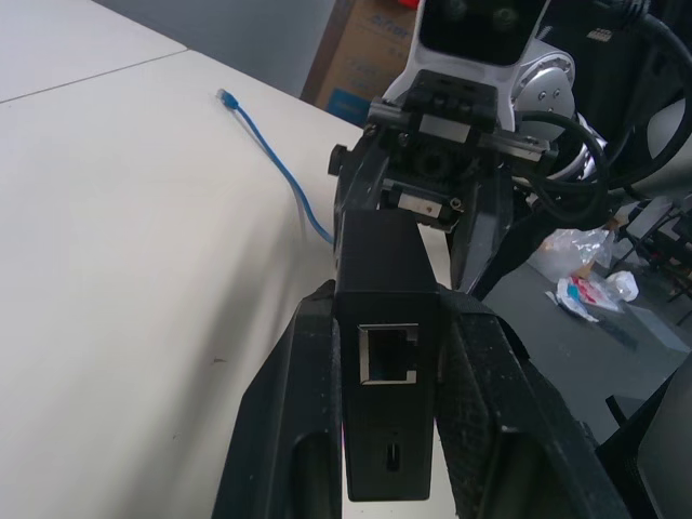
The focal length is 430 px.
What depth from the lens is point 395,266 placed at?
0.288ft

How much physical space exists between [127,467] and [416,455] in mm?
128

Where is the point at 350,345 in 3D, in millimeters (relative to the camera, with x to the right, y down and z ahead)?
(1, 17, 84)

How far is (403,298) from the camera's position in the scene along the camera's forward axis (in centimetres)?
8.0

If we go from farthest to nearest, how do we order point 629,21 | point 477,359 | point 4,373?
point 4,373 > point 629,21 > point 477,359

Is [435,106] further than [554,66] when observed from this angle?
No

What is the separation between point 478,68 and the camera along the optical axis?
15.7 centimetres

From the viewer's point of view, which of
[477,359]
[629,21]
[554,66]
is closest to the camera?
[477,359]

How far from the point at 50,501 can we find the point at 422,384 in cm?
14.3

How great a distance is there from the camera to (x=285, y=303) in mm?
268

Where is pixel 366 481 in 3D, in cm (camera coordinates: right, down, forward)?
(0.4, 4.9, 9.4)

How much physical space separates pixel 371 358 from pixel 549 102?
0.198 meters

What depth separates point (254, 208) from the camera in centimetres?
33.2

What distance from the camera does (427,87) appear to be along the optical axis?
156mm

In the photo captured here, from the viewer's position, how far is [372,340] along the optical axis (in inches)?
3.29

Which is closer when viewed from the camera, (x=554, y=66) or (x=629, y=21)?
(x=629, y=21)

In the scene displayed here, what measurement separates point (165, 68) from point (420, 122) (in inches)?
16.57

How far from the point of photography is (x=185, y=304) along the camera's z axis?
0.233 meters

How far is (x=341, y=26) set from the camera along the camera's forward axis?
0.922 m

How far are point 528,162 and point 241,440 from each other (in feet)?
0.486

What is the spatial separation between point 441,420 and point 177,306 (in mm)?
183

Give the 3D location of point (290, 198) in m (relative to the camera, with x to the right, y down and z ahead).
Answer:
(-0.048, -0.054, 0.366)

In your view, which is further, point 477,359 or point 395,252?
point 395,252
